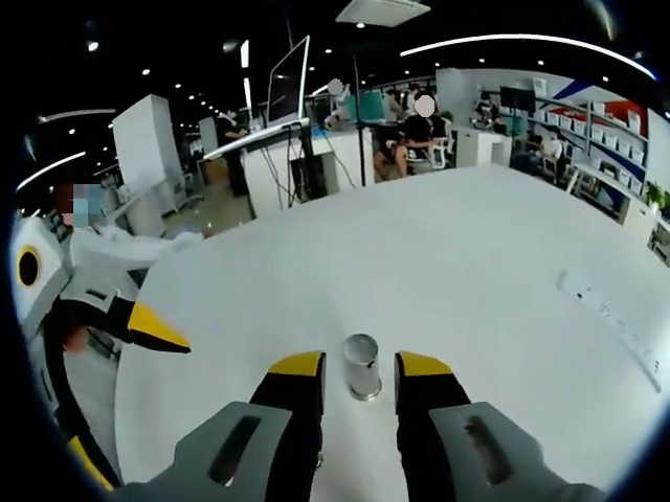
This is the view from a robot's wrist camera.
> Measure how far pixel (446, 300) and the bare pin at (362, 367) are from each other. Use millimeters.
138 mm.
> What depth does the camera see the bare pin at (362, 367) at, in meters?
0.104 m.
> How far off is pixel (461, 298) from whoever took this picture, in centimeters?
20.5 cm.
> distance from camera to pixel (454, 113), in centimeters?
361.0 cm.
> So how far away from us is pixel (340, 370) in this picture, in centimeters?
16.0 cm.
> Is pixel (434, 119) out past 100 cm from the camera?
Yes.
